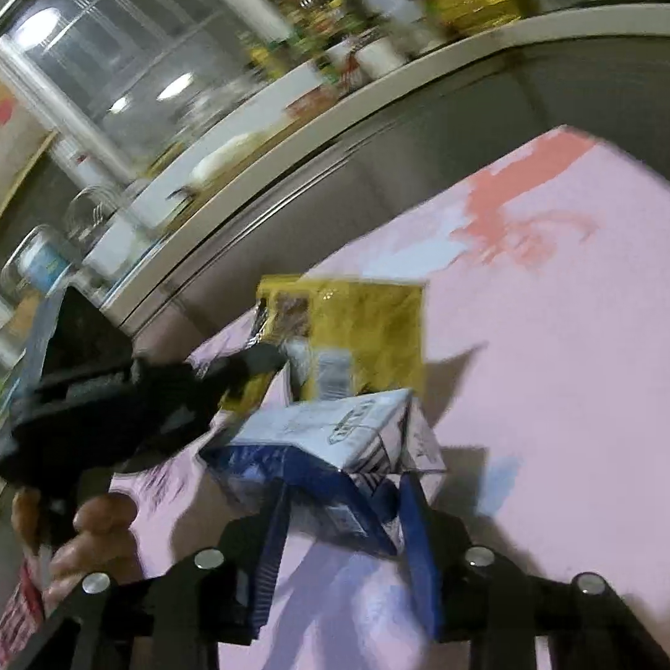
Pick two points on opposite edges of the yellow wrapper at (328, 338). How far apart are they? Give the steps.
Real size ≈ 9.0 cm
Endpoints: (250, 338), (421, 338)
Size in pixels = 421 − 250 = 171 px
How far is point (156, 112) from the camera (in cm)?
83.6
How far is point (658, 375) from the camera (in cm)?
11.9
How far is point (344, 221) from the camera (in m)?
0.594
